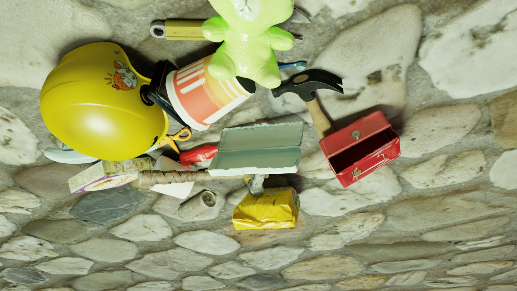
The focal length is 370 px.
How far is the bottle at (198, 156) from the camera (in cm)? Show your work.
Endpoints: (180, 161), (217, 148)
Actual span ~ 9.8 cm
Span in pixels = sqrt((217 - 180)**2 + (161 - 148)**2) = 39 px
Distance from the camera = focal length * actual span / span in pixels = 370 * 9.8 / 39 = 93.0 cm
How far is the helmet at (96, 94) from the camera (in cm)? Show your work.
Endpoints: (41, 113), (166, 113)
Actual span ~ 23.2 cm
Span in pixels = 166 - 41 = 125 px
Distance from the camera = focal length * actual span / span in pixels = 370 * 23.2 / 125 = 68.7 cm
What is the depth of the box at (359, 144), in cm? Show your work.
Endpoints: (329, 165), (392, 129)
Actual span ~ 16.4 cm
Span in pixels = sqrt((392 - 329)**2 + (165 - 129)**2) = 73 px
Distance from the camera = focal length * actual span / span in pixels = 370 * 16.4 / 73 = 83.1 cm
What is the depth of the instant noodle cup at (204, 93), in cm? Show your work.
Endpoints: (187, 124), (249, 79)
Actual span ~ 14.1 cm
Span in pixels = sqrt((249 - 187)**2 + (124 - 79)**2) = 77 px
Distance from the camera = focal length * actual span / span in pixels = 370 * 14.1 / 77 = 67.8 cm
